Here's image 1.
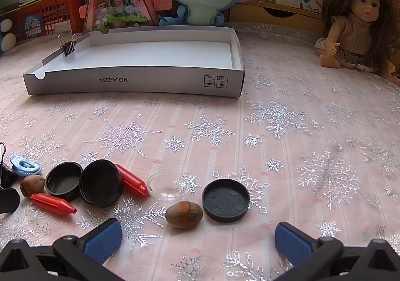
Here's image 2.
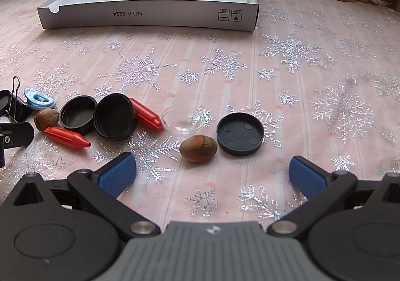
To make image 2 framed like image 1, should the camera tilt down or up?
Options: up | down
up
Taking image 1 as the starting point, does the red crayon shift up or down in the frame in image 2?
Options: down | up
up
